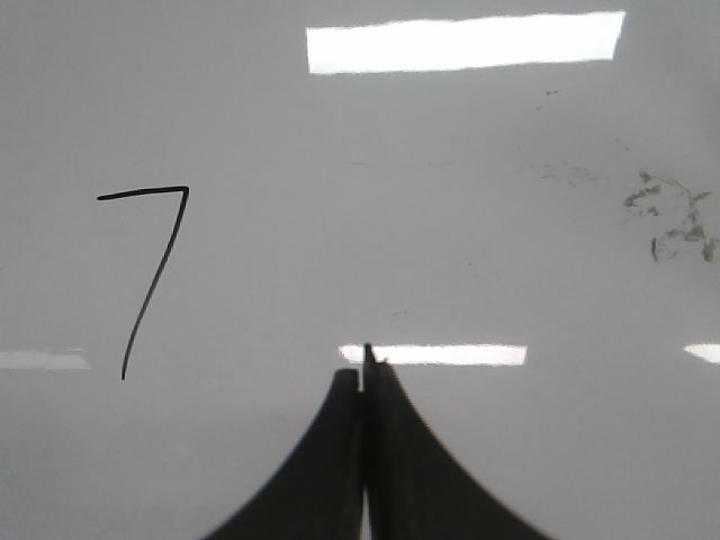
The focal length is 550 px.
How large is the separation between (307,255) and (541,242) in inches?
5.72

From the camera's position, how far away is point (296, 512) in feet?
0.217

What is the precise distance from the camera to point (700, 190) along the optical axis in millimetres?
344

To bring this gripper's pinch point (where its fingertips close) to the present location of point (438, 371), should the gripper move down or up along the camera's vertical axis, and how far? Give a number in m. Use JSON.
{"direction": "down", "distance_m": 0.036}

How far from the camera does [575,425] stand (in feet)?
1.044

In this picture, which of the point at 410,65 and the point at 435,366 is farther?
the point at 410,65

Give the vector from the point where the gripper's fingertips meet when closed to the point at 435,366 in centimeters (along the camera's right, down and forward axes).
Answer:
(4.4, 3.3, 21.3)

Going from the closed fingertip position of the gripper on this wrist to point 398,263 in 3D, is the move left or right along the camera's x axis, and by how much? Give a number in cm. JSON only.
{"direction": "right", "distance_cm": 2.3}

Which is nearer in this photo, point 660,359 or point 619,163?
point 660,359

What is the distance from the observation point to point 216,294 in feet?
1.136

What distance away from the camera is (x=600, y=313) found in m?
0.331

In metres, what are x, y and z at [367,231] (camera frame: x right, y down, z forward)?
(0.007, -0.016, 0.350)

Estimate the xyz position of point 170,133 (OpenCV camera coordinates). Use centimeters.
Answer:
(-12.4, -8.2, 37.0)

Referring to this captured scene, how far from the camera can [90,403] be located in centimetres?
33.6

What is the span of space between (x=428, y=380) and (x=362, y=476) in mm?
249

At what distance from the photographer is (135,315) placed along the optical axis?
0.346 metres

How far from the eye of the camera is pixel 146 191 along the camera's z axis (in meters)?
0.363

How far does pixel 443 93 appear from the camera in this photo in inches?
14.42

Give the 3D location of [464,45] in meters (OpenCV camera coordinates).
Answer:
(0.072, -0.141, 0.372)

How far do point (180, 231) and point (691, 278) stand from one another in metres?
0.314

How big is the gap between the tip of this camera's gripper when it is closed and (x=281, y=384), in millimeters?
225

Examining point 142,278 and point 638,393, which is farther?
point 142,278

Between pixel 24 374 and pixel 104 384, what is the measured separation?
2.00 inches

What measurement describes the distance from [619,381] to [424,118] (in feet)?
0.653

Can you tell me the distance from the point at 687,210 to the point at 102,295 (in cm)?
36.5
